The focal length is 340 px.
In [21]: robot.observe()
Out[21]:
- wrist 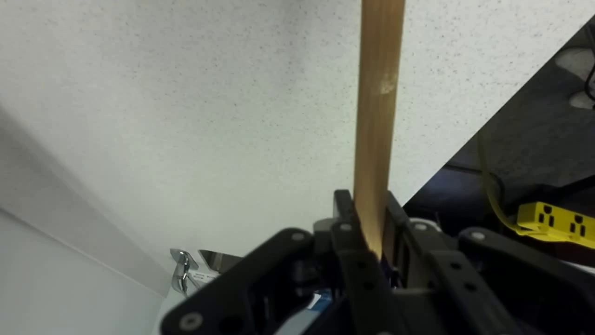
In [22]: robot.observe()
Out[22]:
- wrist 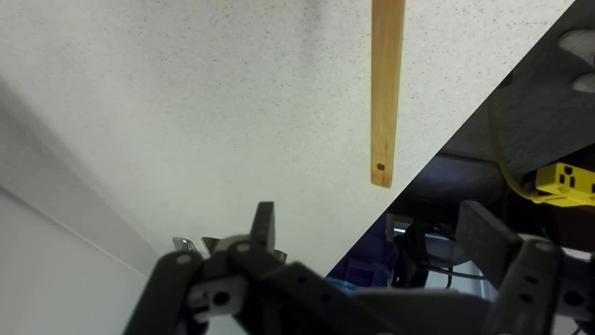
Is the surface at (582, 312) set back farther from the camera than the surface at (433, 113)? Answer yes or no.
No.

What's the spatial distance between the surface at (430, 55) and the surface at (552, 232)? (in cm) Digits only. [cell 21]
29.0

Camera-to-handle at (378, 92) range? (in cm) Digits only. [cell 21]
12.1

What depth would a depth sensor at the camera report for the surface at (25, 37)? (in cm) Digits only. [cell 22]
36.3

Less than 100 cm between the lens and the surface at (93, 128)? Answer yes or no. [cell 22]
Yes.

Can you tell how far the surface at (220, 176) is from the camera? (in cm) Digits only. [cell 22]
58.0

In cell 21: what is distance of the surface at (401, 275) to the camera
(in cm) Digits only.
13.3

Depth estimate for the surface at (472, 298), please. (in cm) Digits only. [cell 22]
9.5

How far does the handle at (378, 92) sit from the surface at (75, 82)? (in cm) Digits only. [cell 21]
37.6

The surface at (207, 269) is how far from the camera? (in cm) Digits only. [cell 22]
11.1

